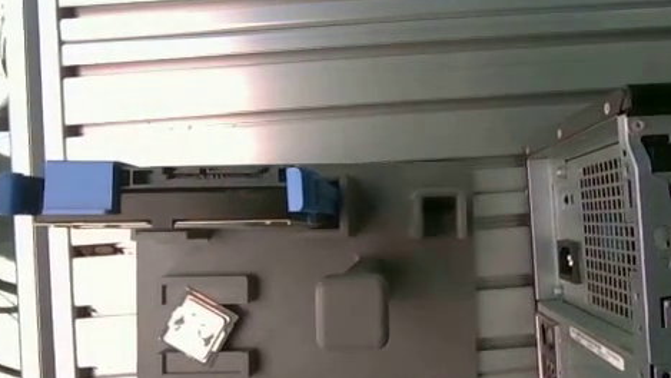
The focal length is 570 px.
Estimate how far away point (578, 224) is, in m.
0.321
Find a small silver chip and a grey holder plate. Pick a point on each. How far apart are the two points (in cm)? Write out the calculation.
Small silver chip: at (195, 327), depth ≈ 34.9 cm
Grey holder plate: at (385, 241), depth ≈ 36.9 cm
Offset across the image ≈ 12.8 cm
Depth offset = 36.9 − 34.9 = 2.0 cm
Distance = √(offset across the image² + depth offset²) = √(12.8² + 2.0²) = 13.0 cm
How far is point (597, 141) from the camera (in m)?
0.267
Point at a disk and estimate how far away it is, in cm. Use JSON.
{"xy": [199, 198], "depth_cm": 21.8}
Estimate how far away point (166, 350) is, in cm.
35.5
